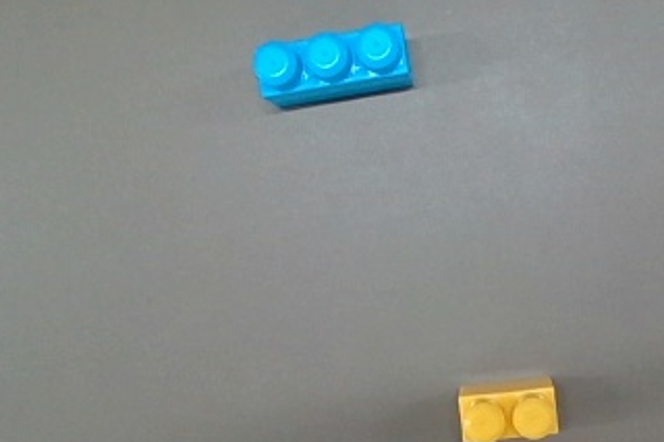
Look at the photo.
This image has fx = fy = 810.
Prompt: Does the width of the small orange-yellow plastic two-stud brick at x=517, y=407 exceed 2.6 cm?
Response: yes

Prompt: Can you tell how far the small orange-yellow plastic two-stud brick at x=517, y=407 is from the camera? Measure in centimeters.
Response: 50.8 cm

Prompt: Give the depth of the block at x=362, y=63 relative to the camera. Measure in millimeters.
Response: 498 mm

